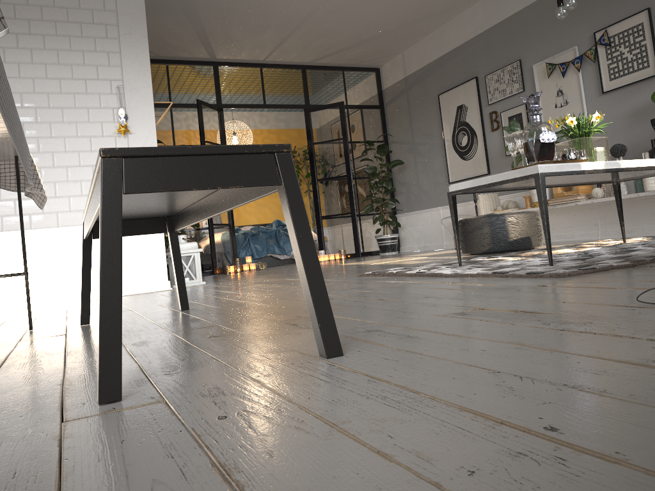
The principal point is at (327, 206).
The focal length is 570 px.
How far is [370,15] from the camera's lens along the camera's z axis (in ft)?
23.0

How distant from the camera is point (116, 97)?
4728mm

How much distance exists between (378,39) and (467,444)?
7723 mm

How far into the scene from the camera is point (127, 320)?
245 centimetres

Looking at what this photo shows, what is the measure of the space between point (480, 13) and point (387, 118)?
2492 millimetres

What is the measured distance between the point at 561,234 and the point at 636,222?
35.1 inches

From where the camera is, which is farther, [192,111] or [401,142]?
[401,142]

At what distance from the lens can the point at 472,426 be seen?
0.66 meters

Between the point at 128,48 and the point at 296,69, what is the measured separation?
4.02 meters

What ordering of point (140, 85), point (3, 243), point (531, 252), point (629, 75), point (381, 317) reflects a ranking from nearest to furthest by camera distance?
point (381, 317) → point (531, 252) → point (3, 243) → point (140, 85) → point (629, 75)

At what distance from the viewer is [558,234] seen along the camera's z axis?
6.09m

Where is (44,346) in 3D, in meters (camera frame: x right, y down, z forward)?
(-0.93, 0.46, 1.86)

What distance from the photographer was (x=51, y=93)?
453cm

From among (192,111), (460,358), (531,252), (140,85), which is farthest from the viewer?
(192,111)

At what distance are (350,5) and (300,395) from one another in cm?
635

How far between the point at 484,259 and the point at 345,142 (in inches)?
190

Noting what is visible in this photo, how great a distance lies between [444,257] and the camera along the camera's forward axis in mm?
5335

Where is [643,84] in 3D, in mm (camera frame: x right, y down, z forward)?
(2843, -1098, 5087)

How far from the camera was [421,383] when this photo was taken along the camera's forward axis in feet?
2.87

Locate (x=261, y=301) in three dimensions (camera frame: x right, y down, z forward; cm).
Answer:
(-31, 45, 267)

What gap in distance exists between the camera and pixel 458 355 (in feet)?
3.43

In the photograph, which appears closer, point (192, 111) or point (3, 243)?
point (3, 243)
